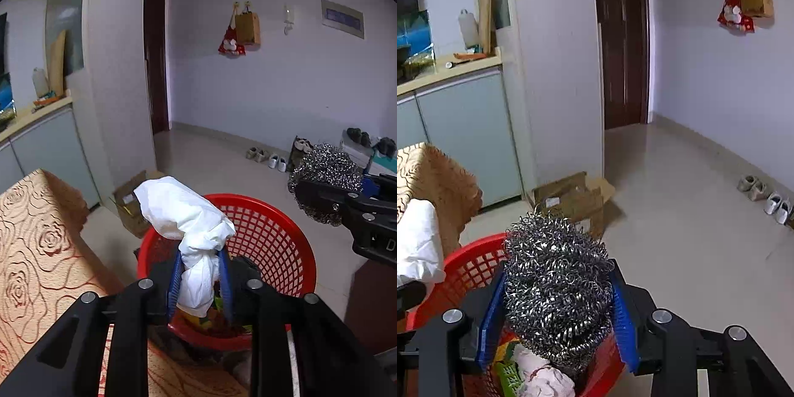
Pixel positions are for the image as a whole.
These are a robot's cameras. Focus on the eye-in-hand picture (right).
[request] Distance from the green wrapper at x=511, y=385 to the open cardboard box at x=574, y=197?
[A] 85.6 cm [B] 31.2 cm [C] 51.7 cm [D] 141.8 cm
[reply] A
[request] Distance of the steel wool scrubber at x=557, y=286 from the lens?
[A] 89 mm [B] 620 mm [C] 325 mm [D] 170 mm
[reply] A
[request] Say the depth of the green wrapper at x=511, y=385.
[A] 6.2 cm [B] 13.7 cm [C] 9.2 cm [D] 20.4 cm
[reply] D
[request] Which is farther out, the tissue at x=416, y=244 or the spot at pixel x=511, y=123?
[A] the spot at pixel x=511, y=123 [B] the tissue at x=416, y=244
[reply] A
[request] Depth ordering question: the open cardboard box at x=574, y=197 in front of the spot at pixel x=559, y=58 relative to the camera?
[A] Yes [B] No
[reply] B
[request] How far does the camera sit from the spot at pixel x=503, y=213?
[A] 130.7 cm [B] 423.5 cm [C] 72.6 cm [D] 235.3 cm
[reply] A
